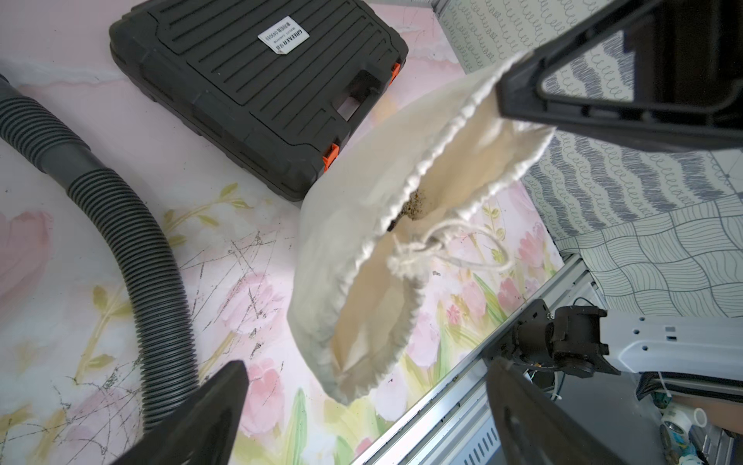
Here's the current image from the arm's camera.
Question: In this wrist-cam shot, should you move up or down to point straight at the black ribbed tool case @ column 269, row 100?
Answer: up

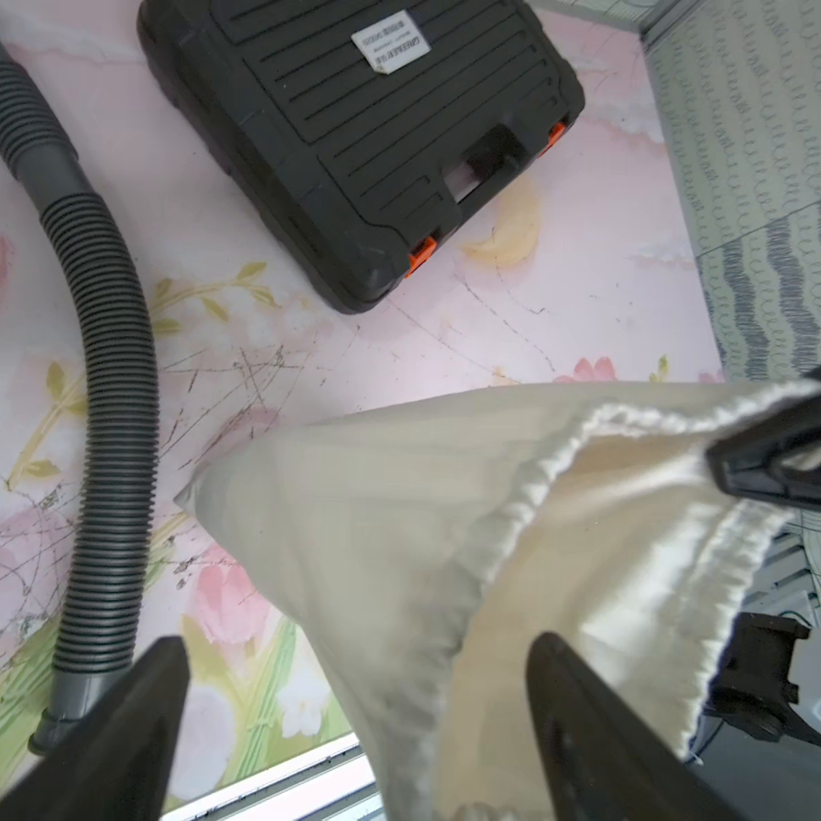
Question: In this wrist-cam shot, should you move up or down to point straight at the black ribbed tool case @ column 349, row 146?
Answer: up

